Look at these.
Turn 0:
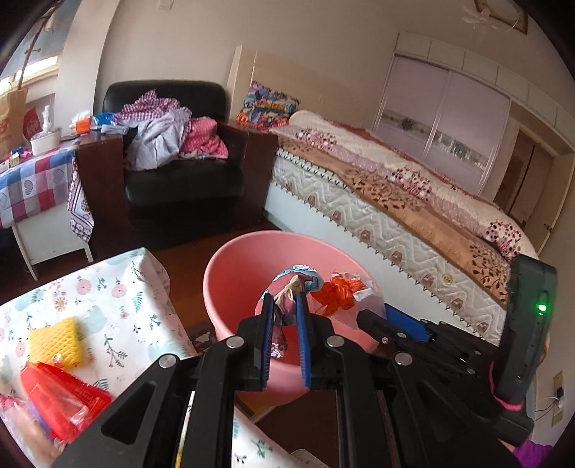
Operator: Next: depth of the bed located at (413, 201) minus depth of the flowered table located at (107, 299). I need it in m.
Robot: 0.615
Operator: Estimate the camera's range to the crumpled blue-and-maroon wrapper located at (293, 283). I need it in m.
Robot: 0.137
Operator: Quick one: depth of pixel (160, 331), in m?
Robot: 0.190
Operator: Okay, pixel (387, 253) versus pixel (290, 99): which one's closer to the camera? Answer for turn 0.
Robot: pixel (387, 253)
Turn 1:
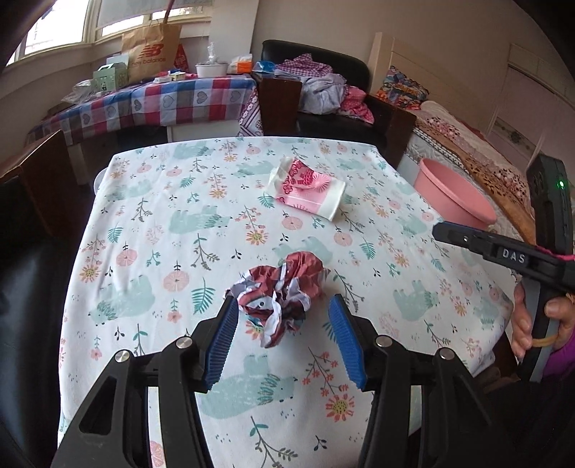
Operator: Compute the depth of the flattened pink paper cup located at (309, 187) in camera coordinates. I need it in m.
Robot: 0.249
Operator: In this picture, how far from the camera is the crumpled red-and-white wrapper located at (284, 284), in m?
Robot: 0.153
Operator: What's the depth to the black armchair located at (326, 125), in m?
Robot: 0.965
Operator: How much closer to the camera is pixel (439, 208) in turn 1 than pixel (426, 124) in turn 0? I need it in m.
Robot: 1.834
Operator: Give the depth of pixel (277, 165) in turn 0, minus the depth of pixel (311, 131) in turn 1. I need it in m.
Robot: 0.163
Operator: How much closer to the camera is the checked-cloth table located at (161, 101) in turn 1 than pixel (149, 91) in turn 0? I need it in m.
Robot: 0.143
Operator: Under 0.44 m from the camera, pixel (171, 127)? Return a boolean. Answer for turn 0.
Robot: false
